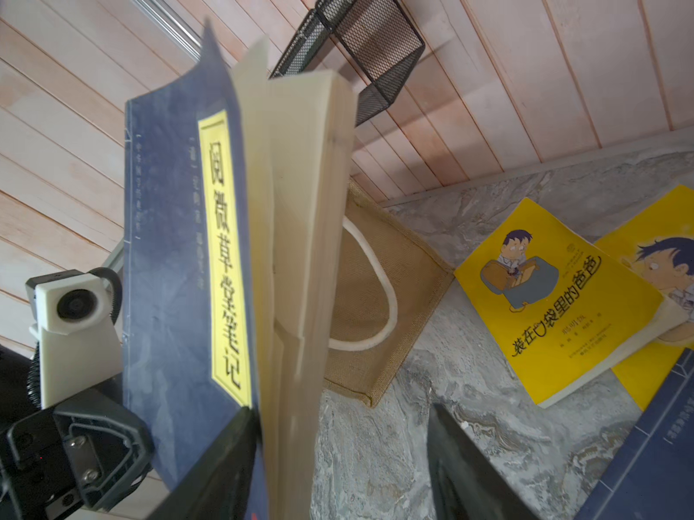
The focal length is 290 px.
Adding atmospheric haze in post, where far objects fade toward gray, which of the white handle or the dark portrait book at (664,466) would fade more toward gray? The white handle
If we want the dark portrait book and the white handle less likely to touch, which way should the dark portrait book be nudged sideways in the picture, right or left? Right
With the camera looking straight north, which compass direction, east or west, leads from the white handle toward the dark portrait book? East
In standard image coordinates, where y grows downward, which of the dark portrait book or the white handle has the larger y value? The dark portrait book
